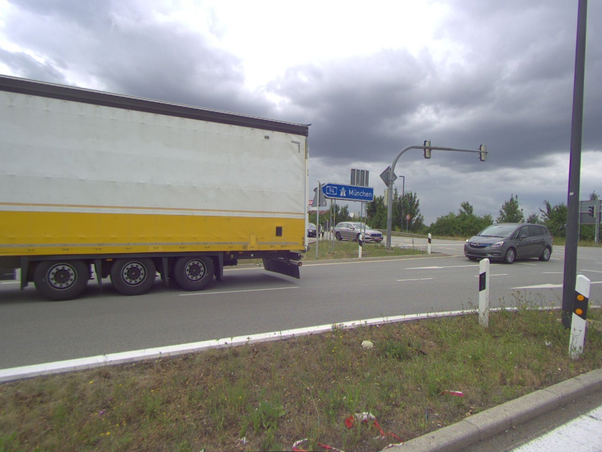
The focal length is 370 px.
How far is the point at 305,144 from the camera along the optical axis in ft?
32.2

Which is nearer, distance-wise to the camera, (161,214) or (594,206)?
(161,214)

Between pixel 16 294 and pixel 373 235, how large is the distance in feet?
74.9

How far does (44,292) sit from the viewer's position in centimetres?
758

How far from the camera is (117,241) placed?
25.0ft

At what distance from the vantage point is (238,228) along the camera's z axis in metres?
8.84

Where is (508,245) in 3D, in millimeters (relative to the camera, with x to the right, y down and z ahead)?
(8601, 773, 15609)

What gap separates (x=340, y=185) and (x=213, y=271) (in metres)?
11.9

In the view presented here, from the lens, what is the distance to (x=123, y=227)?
762 centimetres

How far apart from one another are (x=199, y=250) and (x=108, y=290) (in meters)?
2.04

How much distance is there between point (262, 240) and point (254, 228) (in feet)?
1.19

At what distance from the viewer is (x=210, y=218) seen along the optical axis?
8.52 meters

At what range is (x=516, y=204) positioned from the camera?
4414cm

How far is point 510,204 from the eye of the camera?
4457cm

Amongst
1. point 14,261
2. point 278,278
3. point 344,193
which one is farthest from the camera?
point 344,193

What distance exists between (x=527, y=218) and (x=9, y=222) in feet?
163

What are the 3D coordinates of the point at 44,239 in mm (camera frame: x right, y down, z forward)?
(-4841, 245, 6865)

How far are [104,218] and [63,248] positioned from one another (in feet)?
2.96

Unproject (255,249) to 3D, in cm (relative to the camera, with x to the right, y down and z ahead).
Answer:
(-114, 56, 929)

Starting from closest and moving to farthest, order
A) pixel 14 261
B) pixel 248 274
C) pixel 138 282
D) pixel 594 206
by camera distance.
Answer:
pixel 14 261 < pixel 138 282 < pixel 248 274 < pixel 594 206

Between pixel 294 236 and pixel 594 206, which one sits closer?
pixel 294 236

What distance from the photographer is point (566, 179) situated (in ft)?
17.8
